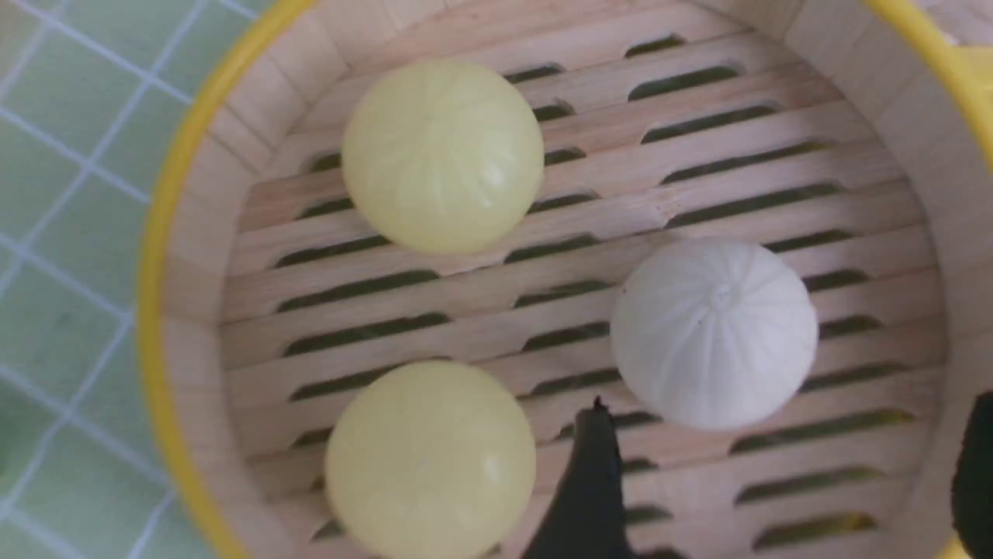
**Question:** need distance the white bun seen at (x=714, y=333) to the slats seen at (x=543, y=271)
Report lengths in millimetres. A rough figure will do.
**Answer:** ~63 mm

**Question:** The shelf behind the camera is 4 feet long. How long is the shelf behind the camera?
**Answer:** The shelf behind the camera is 4 feet long.

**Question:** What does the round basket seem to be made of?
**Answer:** It seems to be made of wood or bamboo.

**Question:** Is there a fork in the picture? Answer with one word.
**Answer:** No

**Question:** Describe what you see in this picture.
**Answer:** Two pale yellow buns and a white one sit in a round slatted steamer basket with a yellow rim, on a green surface with a grid of pale lines, with dark gripper tips at the bottom and right edges.

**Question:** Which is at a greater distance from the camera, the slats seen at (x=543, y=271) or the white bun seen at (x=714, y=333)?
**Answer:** the slats

